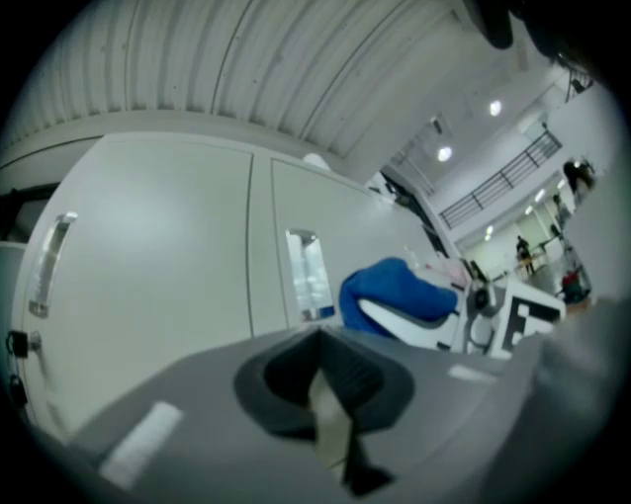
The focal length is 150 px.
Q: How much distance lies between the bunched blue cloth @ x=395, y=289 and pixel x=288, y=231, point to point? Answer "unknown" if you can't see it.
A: 5.1 in.
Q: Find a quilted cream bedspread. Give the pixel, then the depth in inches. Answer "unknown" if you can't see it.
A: unknown
